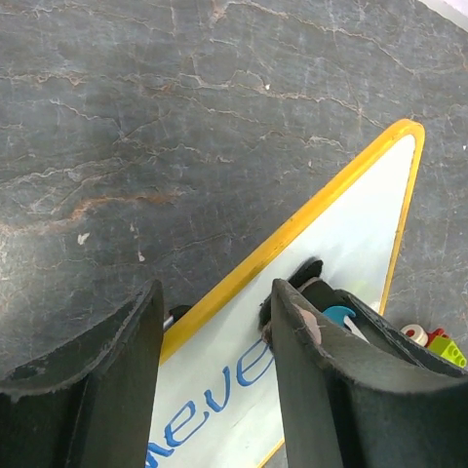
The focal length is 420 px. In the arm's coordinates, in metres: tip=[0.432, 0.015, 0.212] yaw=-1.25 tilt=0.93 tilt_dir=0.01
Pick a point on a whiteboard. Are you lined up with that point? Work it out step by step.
Whiteboard: pixel (215, 416)
Where the gripper would land if it went straight down: (214, 287)
Gap right in the picture ≈ 0.021 m
Gap up in the picture ≈ -0.071 m
Picture right, in the arm's axes = (cos(yaw), sin(yaw)) = (cos(-1.25), sin(-1.25)) = (0.315, -0.949)
Picture up, in the arm's axes = (-sin(yaw), cos(yaw)) = (0.949, 0.315)
Move = gap right × picture right + gap up × picture up = 0.021 × (0.315, -0.949) + (-0.071) × (0.949, 0.315) = (-0.061, -0.042) m
New position = tip + move = (0.432, 0.015) + (-0.061, -0.042) = (0.371, -0.027) m
Length of the move = √((-0.061)² + (-0.042)²) = 0.074 m
Lined up (within 0.02 m)? 0.074 ≥ 0.02, so no
